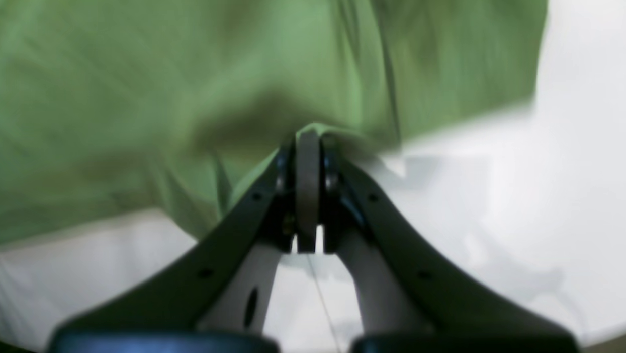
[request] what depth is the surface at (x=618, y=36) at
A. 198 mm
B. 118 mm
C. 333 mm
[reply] B
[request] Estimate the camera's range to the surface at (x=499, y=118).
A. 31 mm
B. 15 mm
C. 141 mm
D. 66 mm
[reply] C
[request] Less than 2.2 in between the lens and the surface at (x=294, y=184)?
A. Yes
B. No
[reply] B
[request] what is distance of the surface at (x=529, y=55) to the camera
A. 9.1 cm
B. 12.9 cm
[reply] B
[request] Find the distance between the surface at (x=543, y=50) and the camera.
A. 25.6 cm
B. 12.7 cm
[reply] B
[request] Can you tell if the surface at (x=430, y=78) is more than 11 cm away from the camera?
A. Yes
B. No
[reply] A
